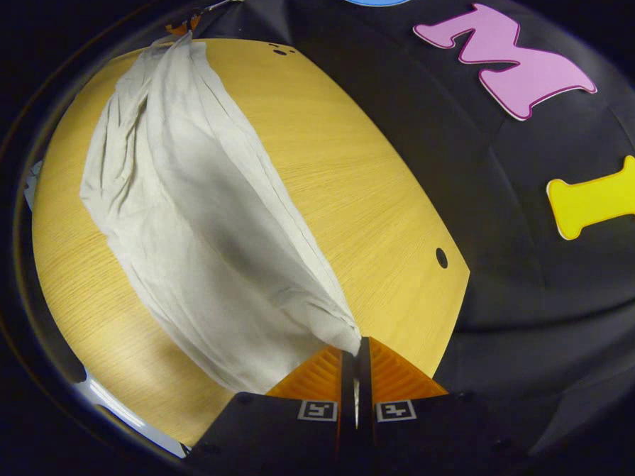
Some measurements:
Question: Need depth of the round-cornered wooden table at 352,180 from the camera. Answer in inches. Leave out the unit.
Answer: 14.9

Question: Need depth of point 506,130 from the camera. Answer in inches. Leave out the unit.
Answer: 10.6

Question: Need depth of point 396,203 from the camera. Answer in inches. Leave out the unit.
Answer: 16.8

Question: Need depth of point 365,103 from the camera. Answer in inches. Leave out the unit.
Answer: 17.6

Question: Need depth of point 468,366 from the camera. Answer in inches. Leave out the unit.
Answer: 20.4

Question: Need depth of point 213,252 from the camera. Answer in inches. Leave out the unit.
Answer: 7.5

